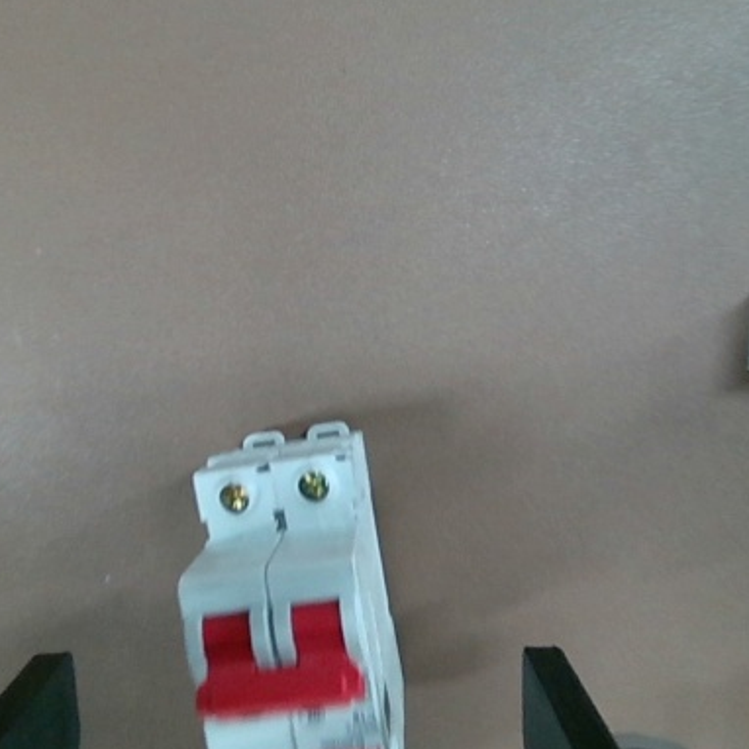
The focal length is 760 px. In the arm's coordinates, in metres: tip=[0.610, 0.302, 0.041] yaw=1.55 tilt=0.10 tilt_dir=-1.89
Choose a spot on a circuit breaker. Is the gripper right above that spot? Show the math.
Circuit breaker: pixel (291, 630)
Where the gripper would land: (299, 663)
Error right in the picture ≈ 0.003 m
Error up in the picture ≈ 0.016 m
Picture right, in the arm's axes = (cos(yaw), sin(yaw)) = (cos(1.55), sin(1.55)) = (0.021, 1.000)
Picture up, in the arm's axes = (-sin(yaw), cos(yaw)) = (-1.000, 0.021)
Move = error right × picture right + error up × picture up = 0.003 × (0.021, 1.000) + 0.016 × (-1.000, 0.021) = (-0.016, 0.003) m
Goal = tip + move = (0.610, 0.302) + (-0.016, 0.003) = (0.594, 0.305) m
Length of the move = √((-0.016)² + 0.003²) = 0.016 m
Lined up (within 0.02 m)? 0.016 < 0.02, so yes
